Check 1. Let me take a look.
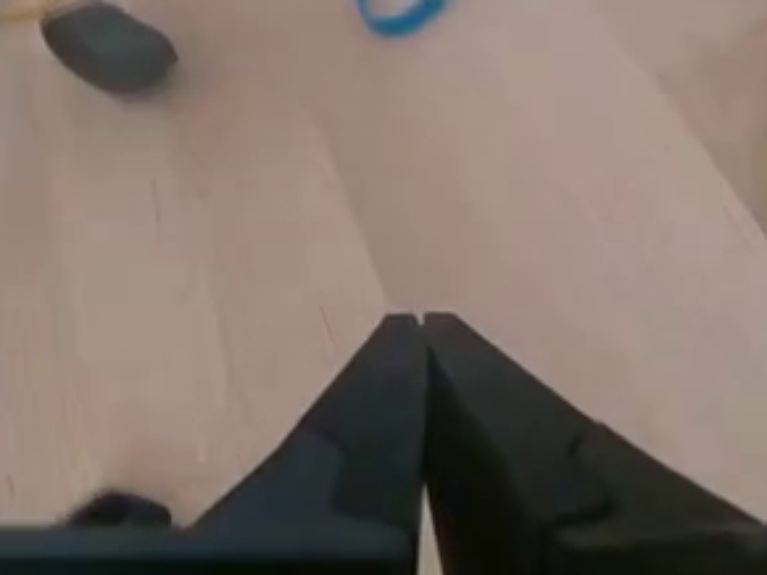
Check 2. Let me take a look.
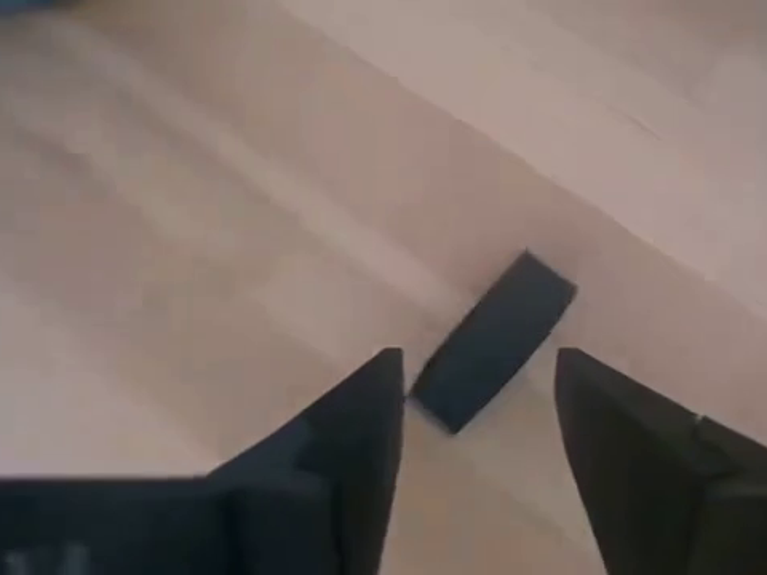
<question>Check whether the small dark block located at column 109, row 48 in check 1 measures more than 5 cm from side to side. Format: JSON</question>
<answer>{"result": false}</answer>
